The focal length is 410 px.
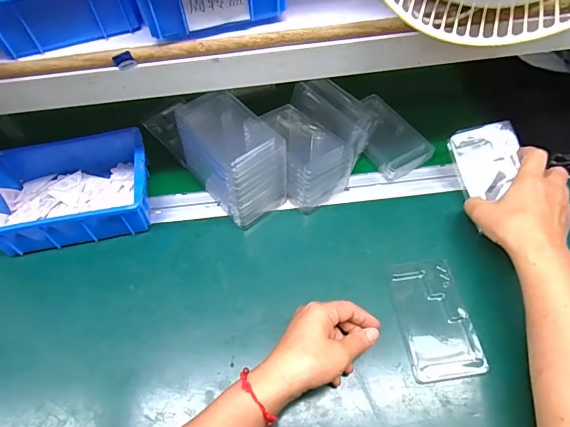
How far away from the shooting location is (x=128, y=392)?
0.428 meters

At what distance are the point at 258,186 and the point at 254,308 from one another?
141mm

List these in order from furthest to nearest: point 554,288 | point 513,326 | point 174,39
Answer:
point 513,326, point 554,288, point 174,39

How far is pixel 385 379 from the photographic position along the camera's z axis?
16.97 inches

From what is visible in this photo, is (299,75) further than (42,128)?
No

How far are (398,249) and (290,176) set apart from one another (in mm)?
157

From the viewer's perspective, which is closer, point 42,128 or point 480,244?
point 480,244

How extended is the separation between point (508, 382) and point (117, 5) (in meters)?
0.507

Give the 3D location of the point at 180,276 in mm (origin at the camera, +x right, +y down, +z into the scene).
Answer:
(-125, 75, 478)

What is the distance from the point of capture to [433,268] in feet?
1.583

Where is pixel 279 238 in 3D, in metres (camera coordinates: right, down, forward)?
(-0.008, 0.031, 0.509)

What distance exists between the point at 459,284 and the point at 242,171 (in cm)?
27.5

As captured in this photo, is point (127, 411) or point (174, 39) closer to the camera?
point (174, 39)

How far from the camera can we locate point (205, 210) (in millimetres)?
534

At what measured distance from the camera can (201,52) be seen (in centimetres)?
35.7

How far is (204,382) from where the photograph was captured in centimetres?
42.9

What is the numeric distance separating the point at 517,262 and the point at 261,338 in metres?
0.270

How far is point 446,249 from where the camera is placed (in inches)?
19.37

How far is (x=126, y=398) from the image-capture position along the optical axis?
0.425 meters

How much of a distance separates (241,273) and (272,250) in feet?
0.157

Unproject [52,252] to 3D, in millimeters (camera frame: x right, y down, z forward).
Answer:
(-294, 49, 495)

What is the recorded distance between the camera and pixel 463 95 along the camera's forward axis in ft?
2.020

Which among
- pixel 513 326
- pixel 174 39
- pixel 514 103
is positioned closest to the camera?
pixel 174 39
